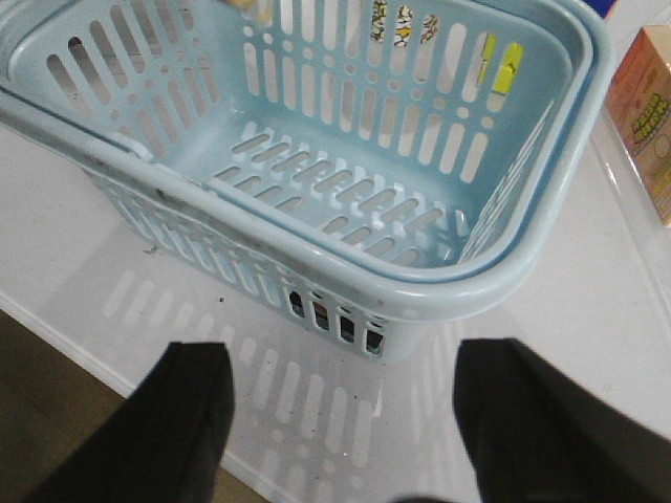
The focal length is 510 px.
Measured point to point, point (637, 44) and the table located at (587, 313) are 24.4 cm apart.
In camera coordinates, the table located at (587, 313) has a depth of 39.9 cm.
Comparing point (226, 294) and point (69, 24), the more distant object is point (226, 294).
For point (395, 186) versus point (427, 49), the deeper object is point (395, 186).
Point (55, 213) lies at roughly 44.3 cm from the camera.
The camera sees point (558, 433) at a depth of 8.3 cm.
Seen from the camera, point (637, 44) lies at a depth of 45.4 cm.
